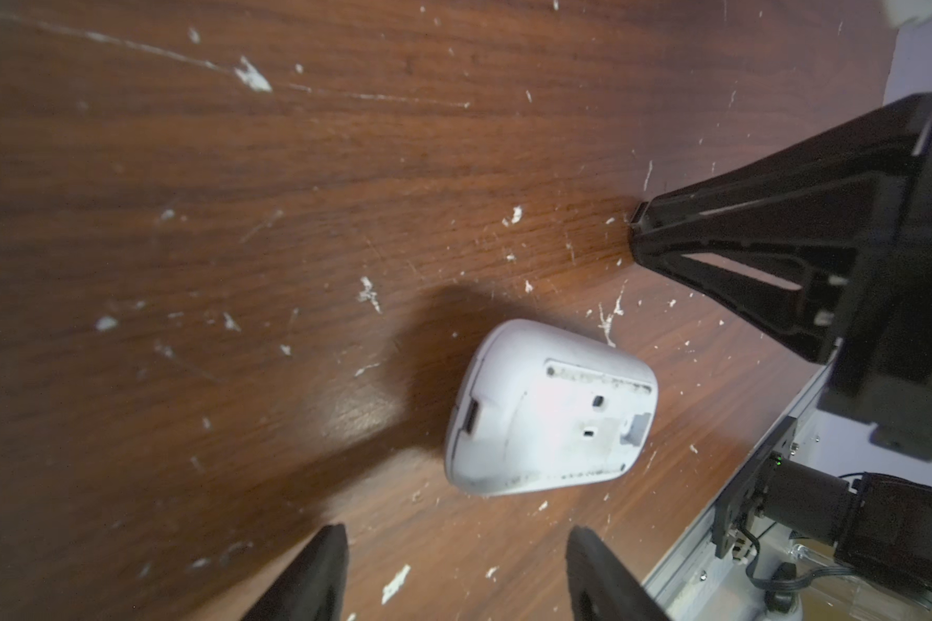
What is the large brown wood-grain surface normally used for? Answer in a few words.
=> Putting things on, as a tabletop
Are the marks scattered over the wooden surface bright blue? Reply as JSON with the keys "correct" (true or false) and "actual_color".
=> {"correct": false, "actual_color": "white"}
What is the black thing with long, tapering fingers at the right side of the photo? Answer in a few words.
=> A robot gripper
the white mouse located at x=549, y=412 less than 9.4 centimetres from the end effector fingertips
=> Yes.
